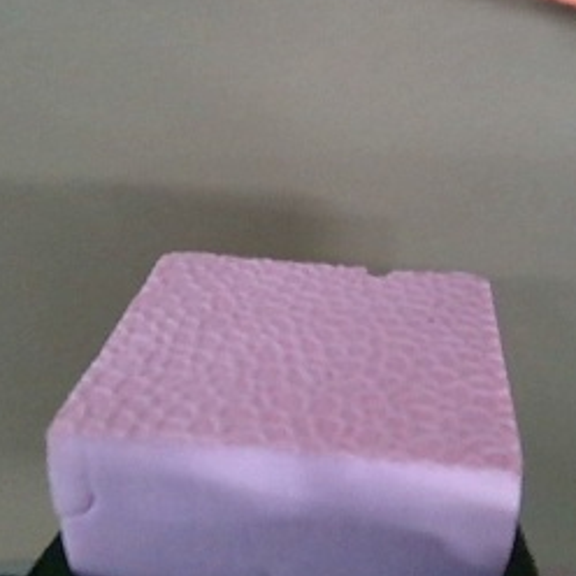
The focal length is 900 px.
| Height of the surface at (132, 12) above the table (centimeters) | 0.0 |
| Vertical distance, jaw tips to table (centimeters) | 6.1 |
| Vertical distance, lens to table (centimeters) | 19.0 |
